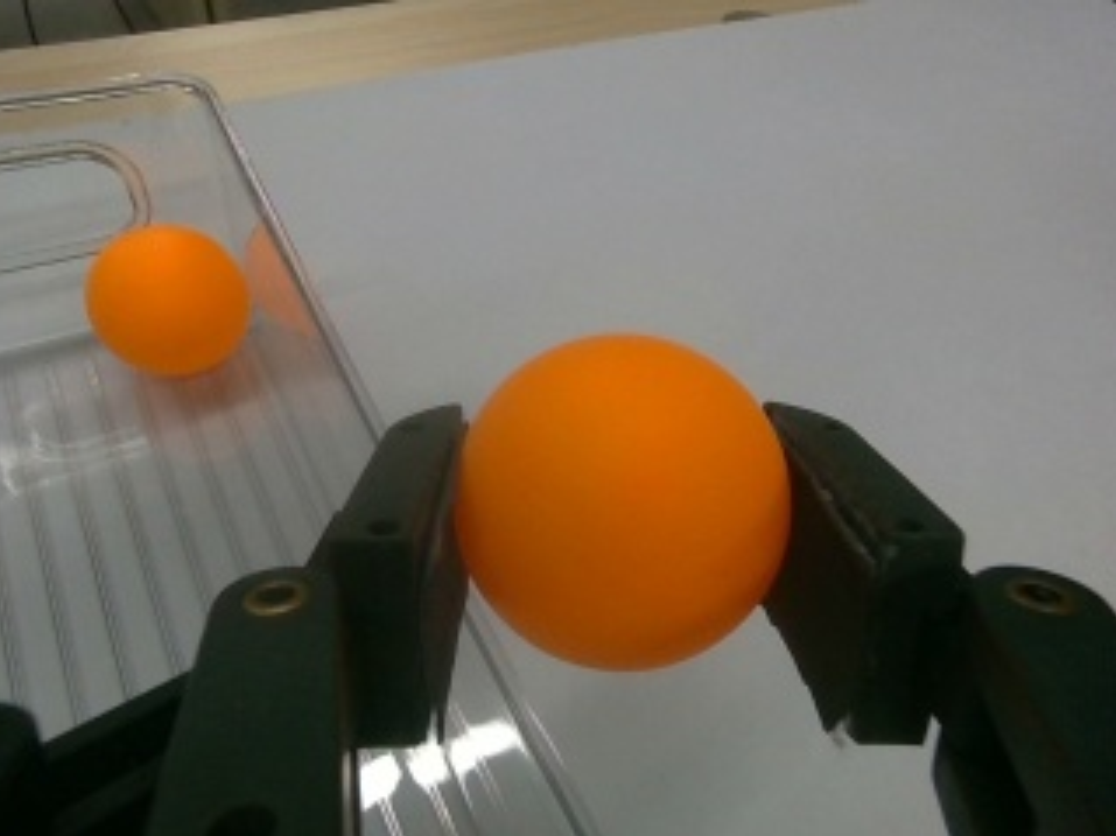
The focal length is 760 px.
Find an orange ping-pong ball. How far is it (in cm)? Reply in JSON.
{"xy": [624, 487], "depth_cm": 6.7}
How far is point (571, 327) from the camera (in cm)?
25.4
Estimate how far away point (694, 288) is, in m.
0.275
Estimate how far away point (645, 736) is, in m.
0.179
